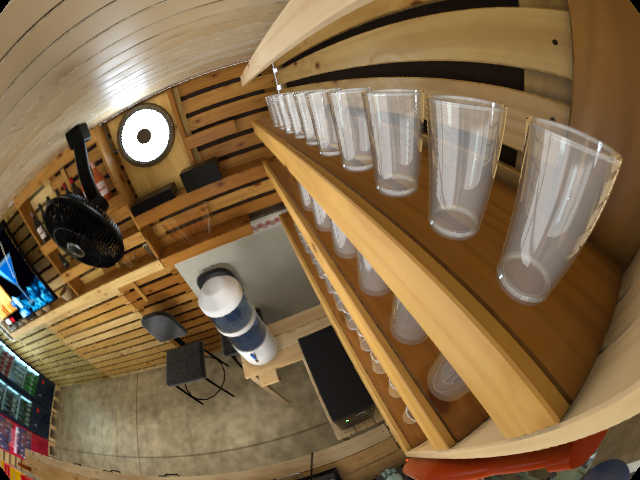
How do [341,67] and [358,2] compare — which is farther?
[341,67]

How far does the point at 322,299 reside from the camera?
3.158 ft

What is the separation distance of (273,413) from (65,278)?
2.22 m

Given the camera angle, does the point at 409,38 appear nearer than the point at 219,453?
Yes

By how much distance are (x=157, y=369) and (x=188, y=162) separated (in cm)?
266.9

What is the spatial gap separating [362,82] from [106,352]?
11.357 feet

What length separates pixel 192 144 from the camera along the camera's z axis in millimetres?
1205

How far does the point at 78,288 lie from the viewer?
123.8cm

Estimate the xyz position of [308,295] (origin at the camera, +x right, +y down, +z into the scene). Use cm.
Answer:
(-11.9, 57.5, 240.2)

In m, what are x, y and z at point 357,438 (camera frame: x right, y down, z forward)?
(0.189, 0.998, 0.884)

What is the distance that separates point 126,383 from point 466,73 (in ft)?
13.23

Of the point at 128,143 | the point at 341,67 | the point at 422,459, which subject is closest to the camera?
the point at 422,459

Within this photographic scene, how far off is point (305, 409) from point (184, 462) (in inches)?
57.84

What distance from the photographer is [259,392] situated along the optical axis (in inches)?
78.39

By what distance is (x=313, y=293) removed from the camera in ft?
7.92

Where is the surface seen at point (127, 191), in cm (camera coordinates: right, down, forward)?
(-126.2, -31.8, 116.6)

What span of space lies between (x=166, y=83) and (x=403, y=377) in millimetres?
1510

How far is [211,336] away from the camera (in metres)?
2.26

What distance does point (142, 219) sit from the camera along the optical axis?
121.2cm

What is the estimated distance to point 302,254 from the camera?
1207mm

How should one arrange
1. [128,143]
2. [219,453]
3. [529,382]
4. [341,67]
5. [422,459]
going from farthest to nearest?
[219,453] > [128,143] > [341,67] > [422,459] > [529,382]

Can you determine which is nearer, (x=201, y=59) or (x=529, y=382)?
(x=529, y=382)

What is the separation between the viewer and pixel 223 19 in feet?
1.21
